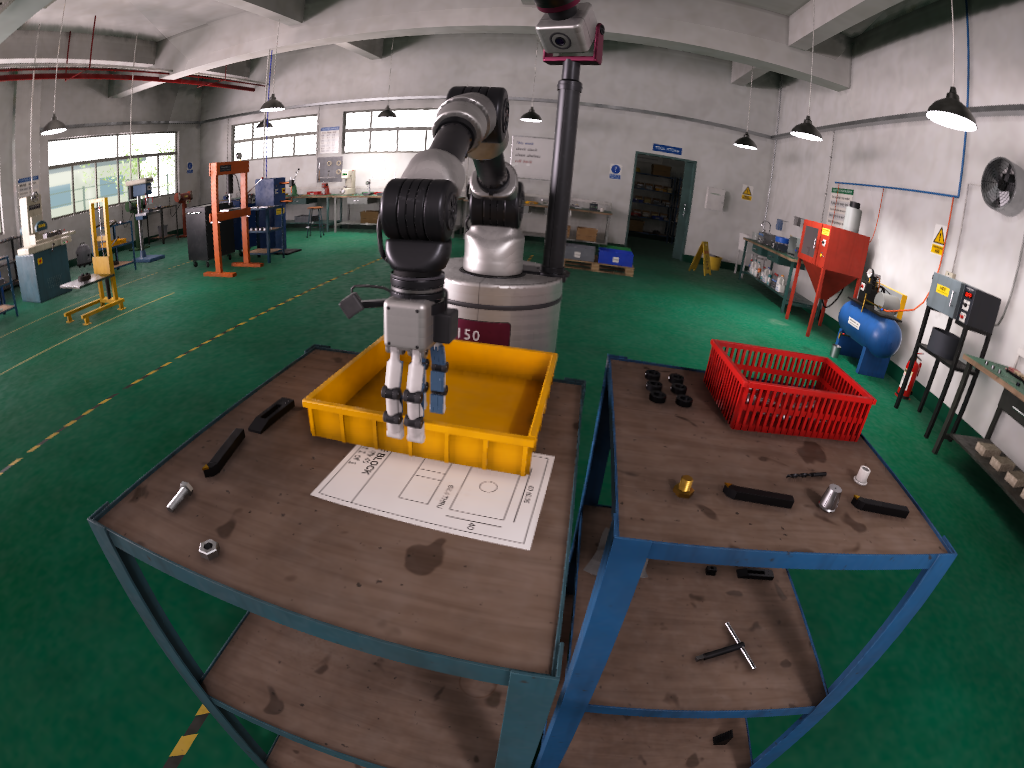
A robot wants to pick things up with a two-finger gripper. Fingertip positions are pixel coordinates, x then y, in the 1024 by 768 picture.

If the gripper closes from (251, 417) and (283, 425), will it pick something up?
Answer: Yes

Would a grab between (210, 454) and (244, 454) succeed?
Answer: Yes

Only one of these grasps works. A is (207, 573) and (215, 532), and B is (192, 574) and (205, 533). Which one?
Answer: A

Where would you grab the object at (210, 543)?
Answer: [[193, 558], [229, 545]]

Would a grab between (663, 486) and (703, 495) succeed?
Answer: Yes

